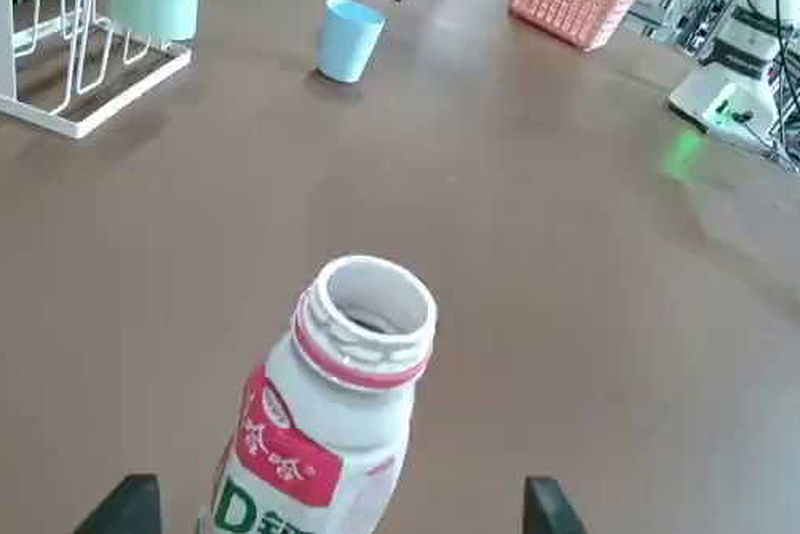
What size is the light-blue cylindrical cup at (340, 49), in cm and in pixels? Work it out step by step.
Physical size ≈ 10.6 cm
Edge pixels: (329, 78), (359, 3)
Size in the image = sqrt((359 - 329)^2 + (78 - 3)^2) = 81 px
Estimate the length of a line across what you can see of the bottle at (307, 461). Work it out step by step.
Physical size ≈ 5.4 cm
Edge pixels: (232, 436), (392, 491)
Size in the image = sqrt((392 - 232)^2 + (491 - 436)^2) = 169 px
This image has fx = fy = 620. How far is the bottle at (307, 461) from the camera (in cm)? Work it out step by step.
Depth = focal length * physical size / size in the image = 620 * 5.4 / 169 = 19.8 cm
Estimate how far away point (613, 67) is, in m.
1.352
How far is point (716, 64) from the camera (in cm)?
118.7
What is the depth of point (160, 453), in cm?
33.1
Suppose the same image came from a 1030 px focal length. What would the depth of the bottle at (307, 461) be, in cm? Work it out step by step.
Depth = focal length * physical size / size in the image = 1030 * 5.4 / 169 = 32.9 cm
